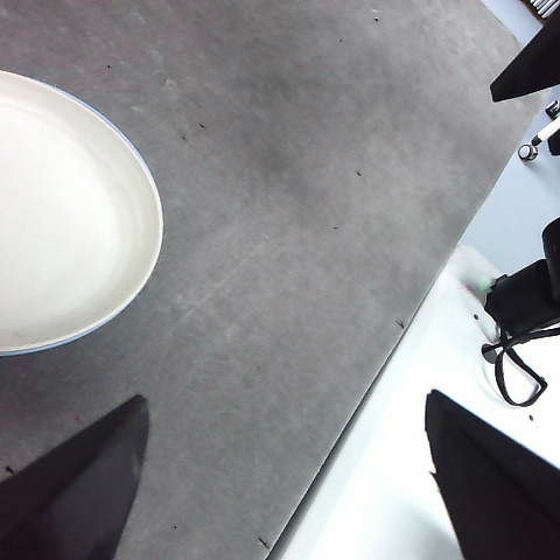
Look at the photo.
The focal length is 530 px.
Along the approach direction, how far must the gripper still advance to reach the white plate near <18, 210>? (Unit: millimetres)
225 millimetres
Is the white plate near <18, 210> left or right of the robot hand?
left
